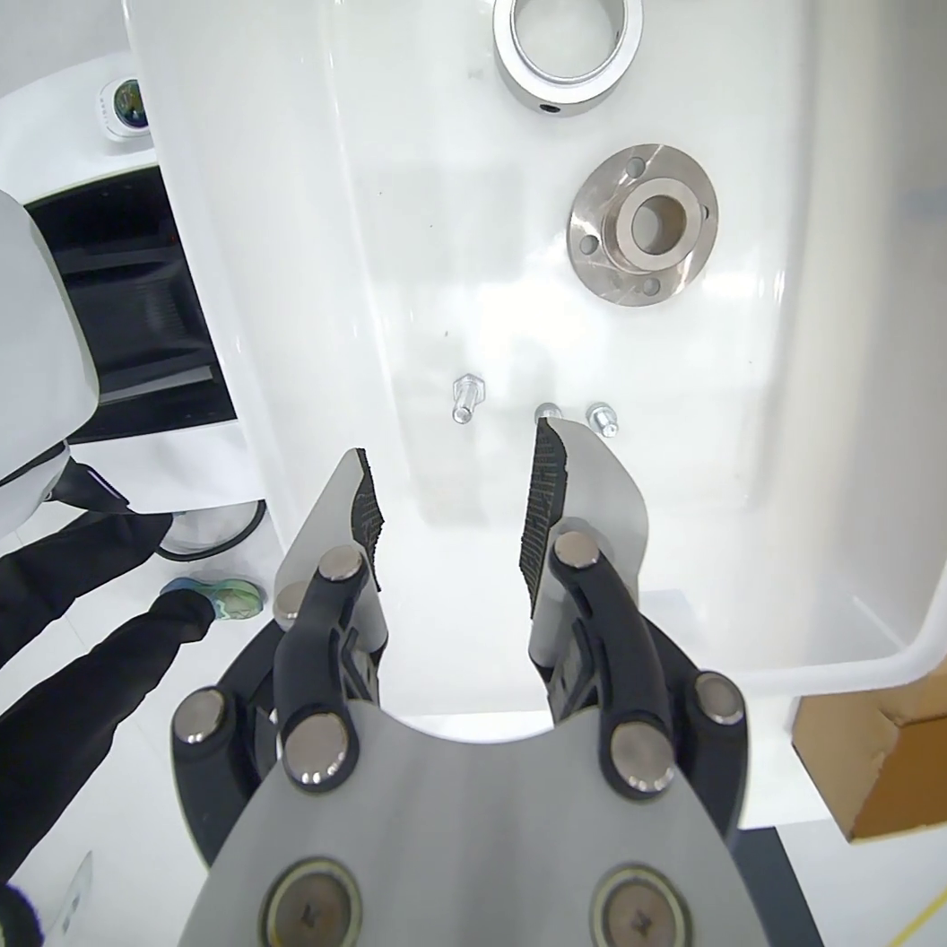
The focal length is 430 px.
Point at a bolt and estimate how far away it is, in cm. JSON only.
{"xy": [468, 389], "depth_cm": 19.6}
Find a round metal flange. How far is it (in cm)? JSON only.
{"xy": [660, 186], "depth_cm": 14.0}
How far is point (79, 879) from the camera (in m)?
2.026
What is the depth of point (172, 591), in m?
1.019
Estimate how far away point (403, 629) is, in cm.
25.9
